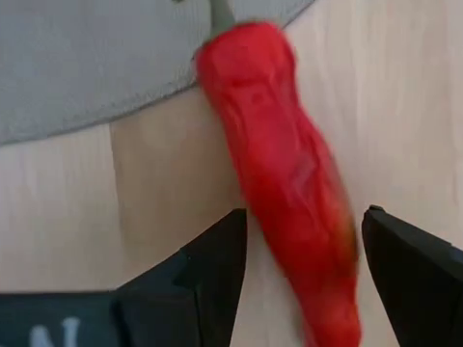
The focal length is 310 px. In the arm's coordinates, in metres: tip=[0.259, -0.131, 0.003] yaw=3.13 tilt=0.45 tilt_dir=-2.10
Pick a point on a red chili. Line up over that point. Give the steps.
Red chili: pixel (284, 183)
Going straight down, the gripper lands at: (308, 226)
Offset right in the image ≈ -0.012 m
Offset up in the image ≈ 0.015 m
Image right, in the arm's axes = (cos(yaw), sin(yaw)) = (cos(3.13), sin(3.13)) = (-1.000, 0.012)
Image up, in the arm's axes = (-sin(yaw), cos(yaw)) = (-0.012, -1.000)
Move = offset right × image right + offset up × image up = -0.012 × (-1.000, 0.012) + 0.015 × (-0.012, -1.000) = (0.012, -0.015) m
Goal = tip + move = (0.259, -0.131) + (0.012, -0.015) = (0.271, -0.146) m
Length of the move = √(0.012² + (-0.015)²) = 0.019 m
Already lined up (within 0.02 m)? 0.019 < 0.02, so yes
